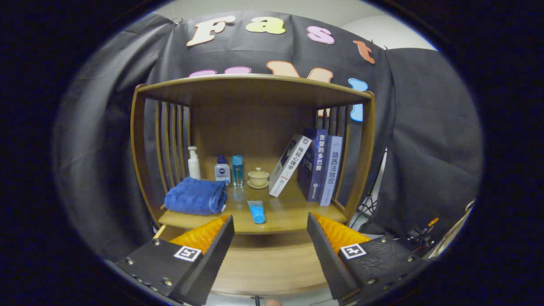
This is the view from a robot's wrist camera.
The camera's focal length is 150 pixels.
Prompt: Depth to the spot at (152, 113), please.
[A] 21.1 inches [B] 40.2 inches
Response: [A] 21.1 inches

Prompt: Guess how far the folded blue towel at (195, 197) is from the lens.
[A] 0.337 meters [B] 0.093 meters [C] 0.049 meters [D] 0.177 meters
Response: [A] 0.337 meters

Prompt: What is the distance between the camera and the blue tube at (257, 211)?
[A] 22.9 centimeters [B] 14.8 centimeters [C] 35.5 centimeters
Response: [C] 35.5 centimeters

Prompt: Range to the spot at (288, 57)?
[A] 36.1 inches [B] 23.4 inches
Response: [B] 23.4 inches

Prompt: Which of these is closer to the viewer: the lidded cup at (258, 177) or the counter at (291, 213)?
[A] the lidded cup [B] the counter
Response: [B] the counter

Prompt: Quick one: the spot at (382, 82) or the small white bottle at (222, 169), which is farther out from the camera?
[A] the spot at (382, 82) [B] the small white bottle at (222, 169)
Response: [A] the spot at (382, 82)

